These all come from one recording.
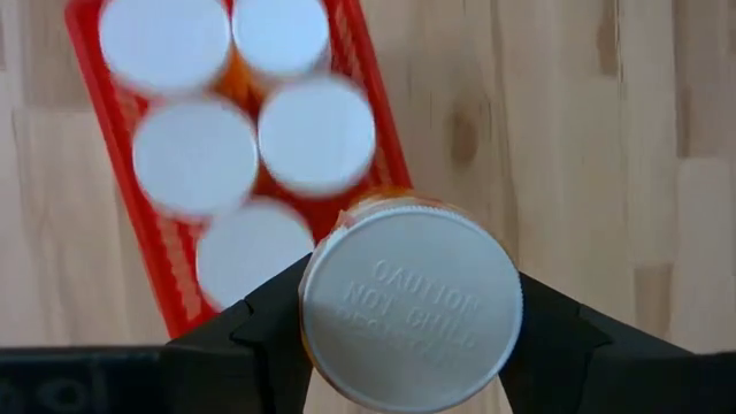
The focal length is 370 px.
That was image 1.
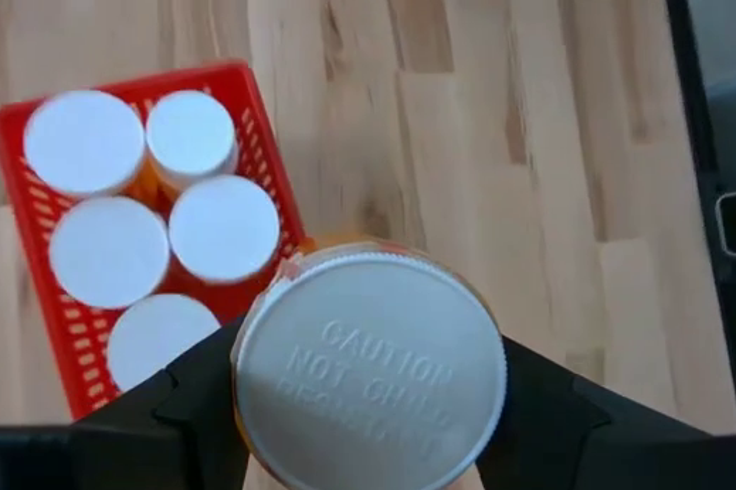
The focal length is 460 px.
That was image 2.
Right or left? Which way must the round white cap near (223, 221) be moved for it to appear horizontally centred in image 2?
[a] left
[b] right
b

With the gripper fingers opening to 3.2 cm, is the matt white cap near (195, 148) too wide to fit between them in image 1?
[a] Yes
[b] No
a

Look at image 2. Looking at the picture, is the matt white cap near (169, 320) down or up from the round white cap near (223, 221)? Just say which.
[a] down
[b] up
a

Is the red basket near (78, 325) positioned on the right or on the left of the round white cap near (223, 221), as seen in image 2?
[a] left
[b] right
a

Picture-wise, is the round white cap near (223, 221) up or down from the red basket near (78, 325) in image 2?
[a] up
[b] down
a

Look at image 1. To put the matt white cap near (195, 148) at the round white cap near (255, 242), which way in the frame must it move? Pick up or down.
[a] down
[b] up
a

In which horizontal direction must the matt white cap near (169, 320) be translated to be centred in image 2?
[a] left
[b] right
b

